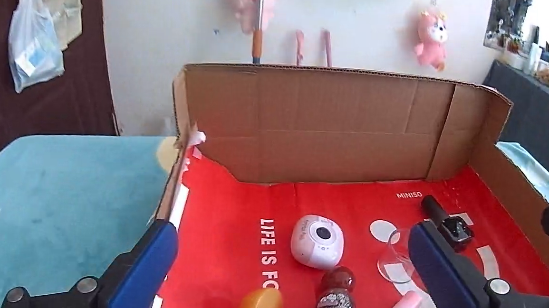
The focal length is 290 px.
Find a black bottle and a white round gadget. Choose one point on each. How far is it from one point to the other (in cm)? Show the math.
Black bottle: pixel (443, 222), depth ≈ 26.9 cm
White round gadget: pixel (318, 242), depth ≈ 23.1 cm
Difference across the image ≈ 13.7 cm
Depth difference = 26.9 − 23.1 = 3.8 cm
Straight-line distance = √(difference across the image² + depth difference²) = √(13.7² + 3.8²) = 14.2 cm
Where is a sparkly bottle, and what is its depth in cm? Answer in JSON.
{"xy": [336, 301], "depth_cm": 18.2}
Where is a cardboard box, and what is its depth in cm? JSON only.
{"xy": [341, 117], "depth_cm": 29.9}
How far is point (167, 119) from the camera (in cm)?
132.5
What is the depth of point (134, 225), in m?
0.260
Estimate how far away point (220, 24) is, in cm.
109.7
